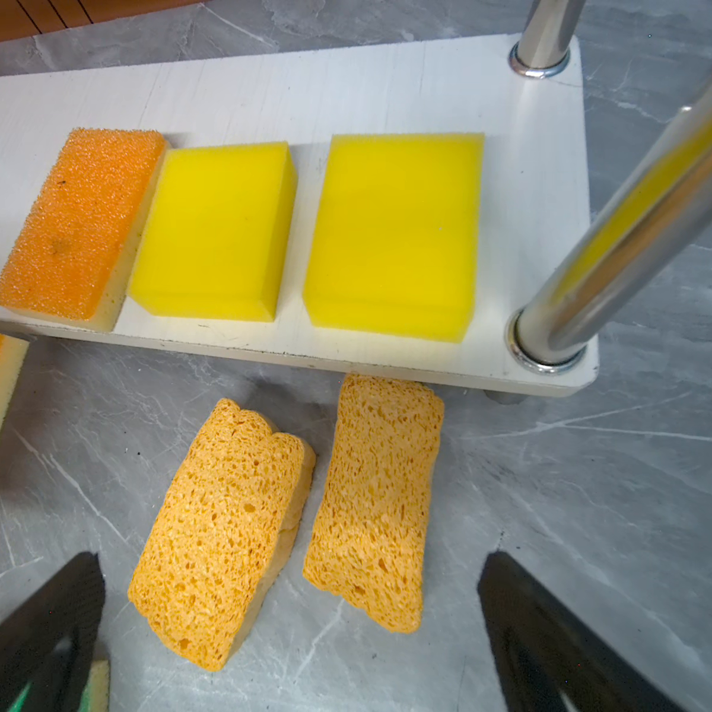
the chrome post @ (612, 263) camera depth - 4 in
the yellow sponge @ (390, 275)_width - 3 in
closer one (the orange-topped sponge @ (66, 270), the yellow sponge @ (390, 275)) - the yellow sponge
